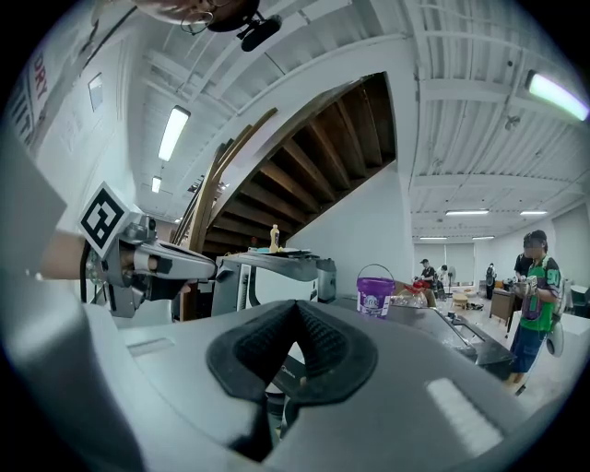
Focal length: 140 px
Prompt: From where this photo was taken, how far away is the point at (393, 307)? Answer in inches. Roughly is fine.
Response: 26 in

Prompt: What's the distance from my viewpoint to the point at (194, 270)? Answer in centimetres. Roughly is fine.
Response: 14 cm

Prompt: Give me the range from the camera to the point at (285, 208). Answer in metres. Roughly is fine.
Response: 1.73 m

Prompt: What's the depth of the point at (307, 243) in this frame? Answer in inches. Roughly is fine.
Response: 83 in

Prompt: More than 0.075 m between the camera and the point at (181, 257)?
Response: yes

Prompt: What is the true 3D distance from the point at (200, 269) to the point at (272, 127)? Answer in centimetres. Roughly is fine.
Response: 152 cm

